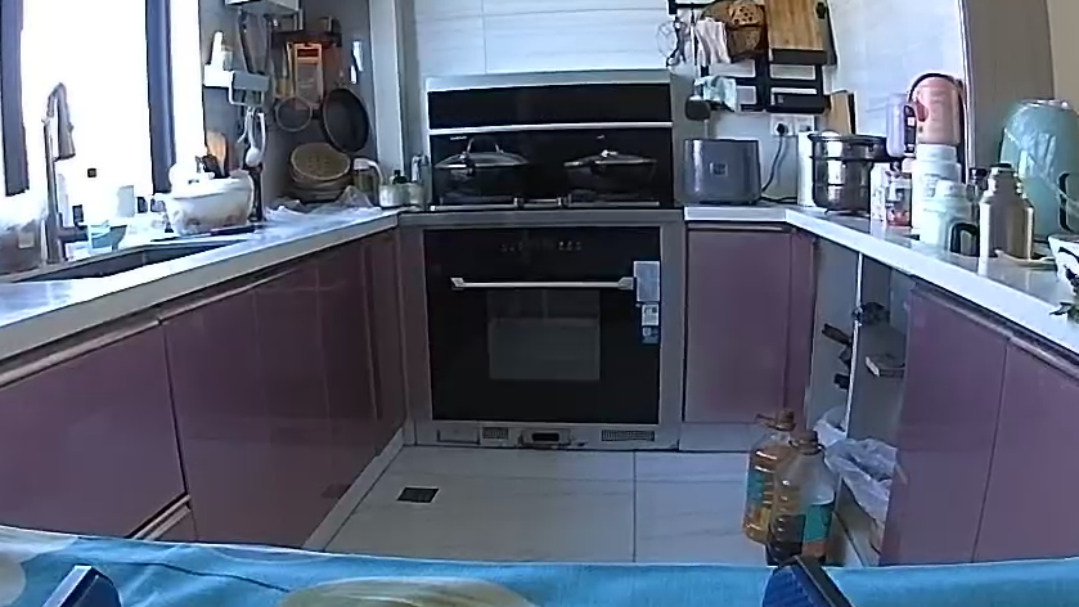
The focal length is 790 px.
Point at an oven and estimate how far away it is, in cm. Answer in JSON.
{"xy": [543, 319], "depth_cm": 248.1}
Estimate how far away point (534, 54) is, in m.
2.796
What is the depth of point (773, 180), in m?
2.675
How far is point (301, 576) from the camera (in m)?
0.412
